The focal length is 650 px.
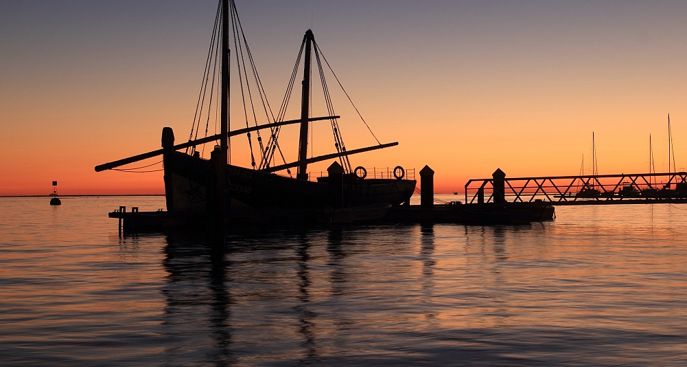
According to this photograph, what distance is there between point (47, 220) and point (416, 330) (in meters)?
71.4

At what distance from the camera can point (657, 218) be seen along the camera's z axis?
7325 cm

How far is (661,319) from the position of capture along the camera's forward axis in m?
13.0

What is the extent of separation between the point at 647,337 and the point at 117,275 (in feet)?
51.6

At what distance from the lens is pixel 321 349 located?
10516 mm

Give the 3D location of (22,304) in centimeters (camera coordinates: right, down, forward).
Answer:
(-754, 284, 1534)

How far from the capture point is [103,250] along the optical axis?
31.0 metres

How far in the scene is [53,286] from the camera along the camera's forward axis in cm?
1850

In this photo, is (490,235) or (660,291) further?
(490,235)

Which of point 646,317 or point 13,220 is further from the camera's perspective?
point 13,220

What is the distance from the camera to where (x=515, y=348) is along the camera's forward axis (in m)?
10.5

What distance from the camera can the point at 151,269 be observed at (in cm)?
2247

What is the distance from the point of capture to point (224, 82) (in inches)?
1655

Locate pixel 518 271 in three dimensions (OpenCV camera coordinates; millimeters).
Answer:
(5680, 2862, 21203)

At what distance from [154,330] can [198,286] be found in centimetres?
596

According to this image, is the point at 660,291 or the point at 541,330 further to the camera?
the point at 660,291

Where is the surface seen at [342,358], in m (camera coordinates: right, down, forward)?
(-0.01, 2.66, 9.94)

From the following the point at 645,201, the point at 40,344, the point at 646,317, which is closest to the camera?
the point at 40,344

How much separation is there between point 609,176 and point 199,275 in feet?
122

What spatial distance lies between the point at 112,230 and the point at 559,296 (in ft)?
135

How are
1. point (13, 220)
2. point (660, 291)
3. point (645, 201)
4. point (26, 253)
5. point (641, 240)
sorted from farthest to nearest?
point (13, 220) → point (645, 201) → point (641, 240) → point (26, 253) → point (660, 291)

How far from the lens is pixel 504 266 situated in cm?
2294

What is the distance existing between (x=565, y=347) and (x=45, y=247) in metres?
30.3
